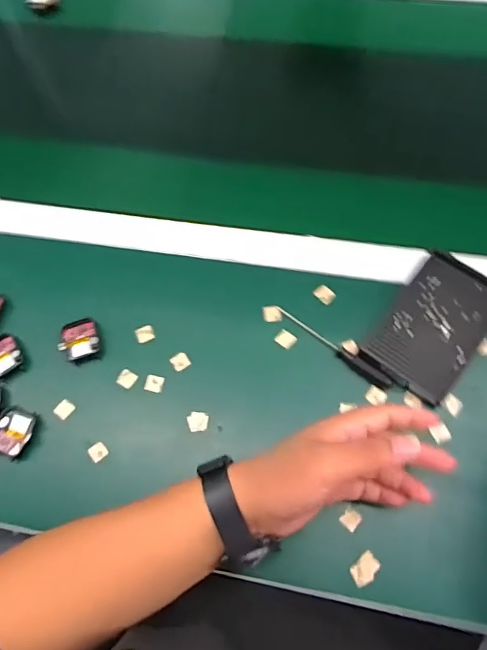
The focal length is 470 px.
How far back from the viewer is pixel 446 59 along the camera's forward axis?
72.3 centimetres

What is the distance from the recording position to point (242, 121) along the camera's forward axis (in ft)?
2.67

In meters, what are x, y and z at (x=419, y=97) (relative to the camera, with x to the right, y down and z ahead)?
(0.280, -0.363, 0.750)

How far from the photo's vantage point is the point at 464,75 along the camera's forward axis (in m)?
0.71

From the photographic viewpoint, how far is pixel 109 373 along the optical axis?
477 mm

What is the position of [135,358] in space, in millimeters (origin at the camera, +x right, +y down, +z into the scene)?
(-111, 34, 482)

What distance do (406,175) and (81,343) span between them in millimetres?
603

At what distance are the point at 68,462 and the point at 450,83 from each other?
754 mm

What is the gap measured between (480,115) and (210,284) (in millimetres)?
516

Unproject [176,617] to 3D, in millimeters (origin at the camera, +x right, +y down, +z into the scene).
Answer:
(-48, 212, 341)

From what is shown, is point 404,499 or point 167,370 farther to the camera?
point 167,370

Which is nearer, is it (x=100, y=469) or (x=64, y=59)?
(x=100, y=469)

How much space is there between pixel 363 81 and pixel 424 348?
534 mm

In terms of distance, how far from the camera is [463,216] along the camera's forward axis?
2.462 ft

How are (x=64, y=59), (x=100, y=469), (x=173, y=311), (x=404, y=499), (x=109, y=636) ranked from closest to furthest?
(x=109, y=636) → (x=404, y=499) → (x=100, y=469) → (x=173, y=311) → (x=64, y=59)

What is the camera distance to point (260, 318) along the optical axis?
1.593ft

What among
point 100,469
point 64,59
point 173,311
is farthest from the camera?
point 64,59

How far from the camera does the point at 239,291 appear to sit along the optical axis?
50.2 cm

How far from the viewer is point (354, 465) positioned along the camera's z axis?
306 millimetres

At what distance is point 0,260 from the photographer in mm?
544

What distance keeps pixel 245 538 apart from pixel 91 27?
0.73m

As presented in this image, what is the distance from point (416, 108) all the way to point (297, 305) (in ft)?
1.57

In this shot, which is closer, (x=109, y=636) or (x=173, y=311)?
(x=109, y=636)
